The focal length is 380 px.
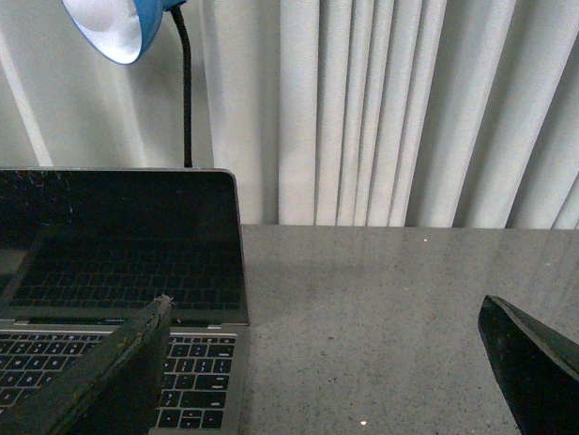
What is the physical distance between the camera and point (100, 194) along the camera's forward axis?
1.002 feet

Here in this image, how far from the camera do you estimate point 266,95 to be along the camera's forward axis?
1.780 ft

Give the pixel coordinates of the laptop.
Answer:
(115, 247)

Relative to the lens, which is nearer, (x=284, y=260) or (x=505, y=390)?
(x=505, y=390)

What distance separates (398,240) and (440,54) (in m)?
0.27

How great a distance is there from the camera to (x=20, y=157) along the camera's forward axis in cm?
60.3

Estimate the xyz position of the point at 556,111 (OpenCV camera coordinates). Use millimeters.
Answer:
(384, -152, 534)

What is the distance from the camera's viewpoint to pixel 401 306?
1.524ft

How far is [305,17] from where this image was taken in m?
0.45

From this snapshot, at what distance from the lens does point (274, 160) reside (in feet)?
1.96

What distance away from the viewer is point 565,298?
483 mm

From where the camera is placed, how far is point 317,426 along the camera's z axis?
33.0cm

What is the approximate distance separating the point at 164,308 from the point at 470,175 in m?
0.62

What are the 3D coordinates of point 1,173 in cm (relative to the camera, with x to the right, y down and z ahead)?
(-22.6, -3.5, 29.1)

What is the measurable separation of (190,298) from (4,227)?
18.0 centimetres

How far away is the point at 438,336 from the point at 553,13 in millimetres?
413

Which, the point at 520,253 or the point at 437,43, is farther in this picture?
the point at 520,253

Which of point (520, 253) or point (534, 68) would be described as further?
point (520, 253)
